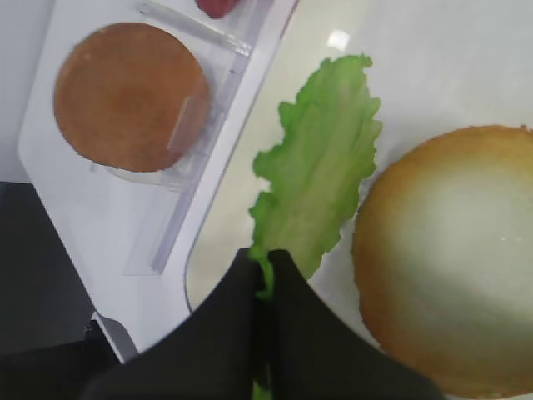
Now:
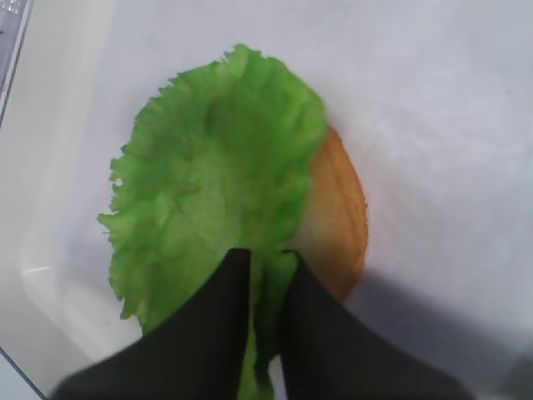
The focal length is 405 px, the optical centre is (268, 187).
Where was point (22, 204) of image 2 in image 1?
[237, 215]
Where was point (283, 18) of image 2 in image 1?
out of view
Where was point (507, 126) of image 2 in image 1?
out of view
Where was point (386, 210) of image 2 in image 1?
out of view
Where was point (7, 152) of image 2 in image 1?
[234, 171]
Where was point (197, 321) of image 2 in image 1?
on the gripper
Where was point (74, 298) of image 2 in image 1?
hidden
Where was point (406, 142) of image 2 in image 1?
out of view
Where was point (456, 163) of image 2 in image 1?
out of view
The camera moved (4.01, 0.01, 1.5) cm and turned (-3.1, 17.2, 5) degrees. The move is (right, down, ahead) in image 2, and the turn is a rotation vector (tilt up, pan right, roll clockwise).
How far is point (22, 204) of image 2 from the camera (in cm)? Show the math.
In image 1: (237, 215)
Lens distortion: small
Corrected for the turn = (237, 215) rotated by (3.1, -17.2, -5) degrees = (110, 202)
Shift in x = 110 - 22 = 88 px
Pixels from centre = 110 - 268 = -158 px
Depth = (focal length * move right - pixels from centre * move ahead) / shift = (405 * 4.01 - (-158) * 1.5) / 88 = (1624.05 - (-237)) / 88 = 1861.05 / 88 = 21.1 cm
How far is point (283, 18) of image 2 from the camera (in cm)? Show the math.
In image 1: out of view, so can't triangulate
Estimated depth ~ 15.3 cm
